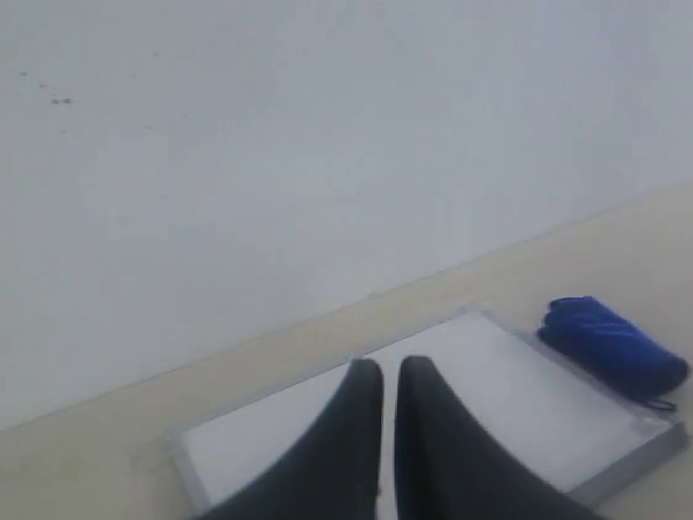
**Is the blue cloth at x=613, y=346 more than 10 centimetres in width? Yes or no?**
No

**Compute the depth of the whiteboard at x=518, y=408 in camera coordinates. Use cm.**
I'd say 61.0 centimetres.

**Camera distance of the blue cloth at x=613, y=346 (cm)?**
Close to 63.9 centimetres.

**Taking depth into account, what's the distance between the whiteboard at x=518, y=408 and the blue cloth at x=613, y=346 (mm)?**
Approximately 123 millimetres.

